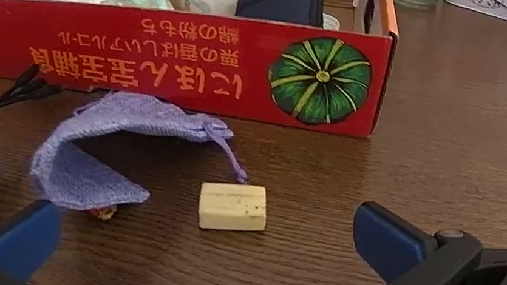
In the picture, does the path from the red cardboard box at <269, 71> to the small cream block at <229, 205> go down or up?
Down
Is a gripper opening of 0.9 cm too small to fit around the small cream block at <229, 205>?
Yes
